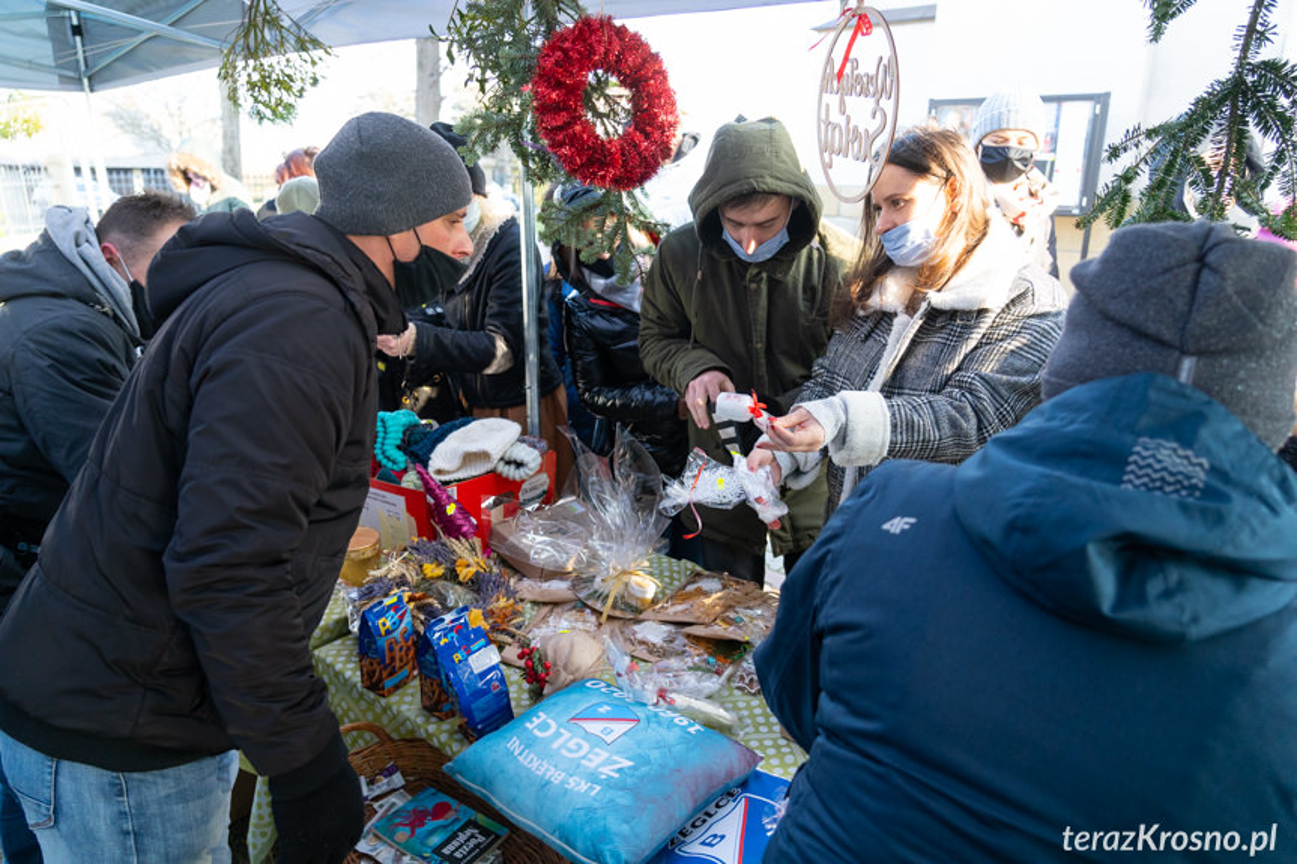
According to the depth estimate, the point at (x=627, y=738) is 1.3 metres from the camera.
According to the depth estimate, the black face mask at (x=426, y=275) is 1.4 metres from the camera.
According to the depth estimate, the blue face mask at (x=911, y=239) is 1.6 metres from the camera.
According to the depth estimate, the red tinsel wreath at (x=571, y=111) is 1.6 metres from the camera.
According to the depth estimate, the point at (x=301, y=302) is 1.1 metres from the camera.
